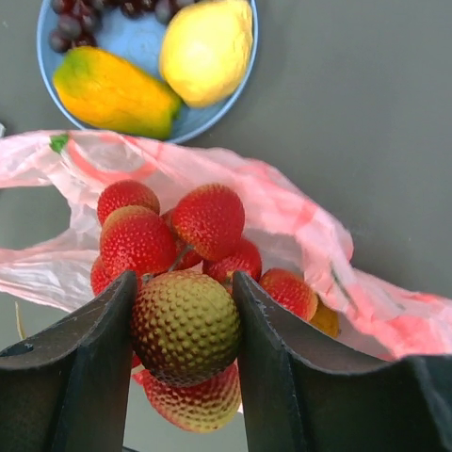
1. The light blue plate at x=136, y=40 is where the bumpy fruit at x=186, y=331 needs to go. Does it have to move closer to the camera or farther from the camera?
Farther.
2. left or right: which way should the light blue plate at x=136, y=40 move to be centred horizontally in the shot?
Right.
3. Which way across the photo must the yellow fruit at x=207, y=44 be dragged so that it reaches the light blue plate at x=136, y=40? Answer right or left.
Left.
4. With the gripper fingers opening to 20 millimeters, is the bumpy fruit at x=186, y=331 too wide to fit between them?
Yes.
